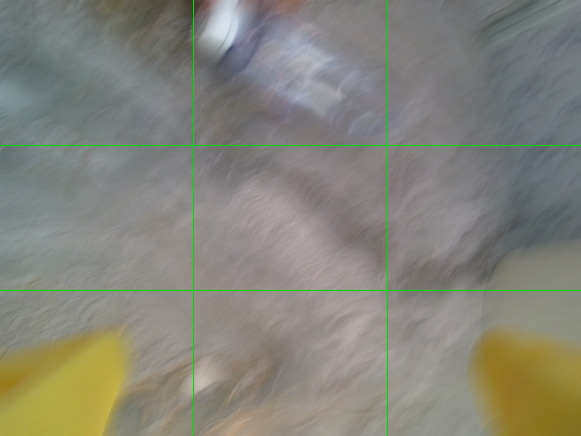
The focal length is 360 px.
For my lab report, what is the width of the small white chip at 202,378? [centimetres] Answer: 1.7 centimeters, roughly.
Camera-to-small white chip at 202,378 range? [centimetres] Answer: 20.1 centimeters, roughly.
